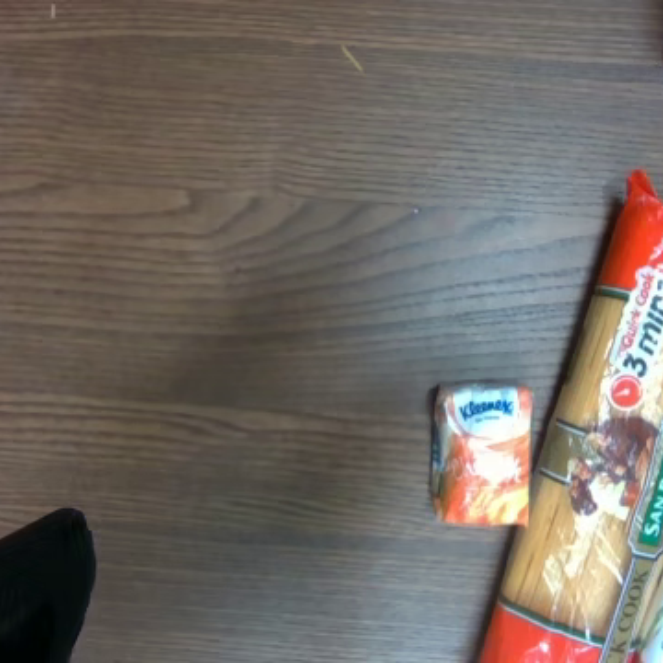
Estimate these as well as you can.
Measured at the fingertips, my distance to the green strip at x=525, y=614 is 27 centimeters.
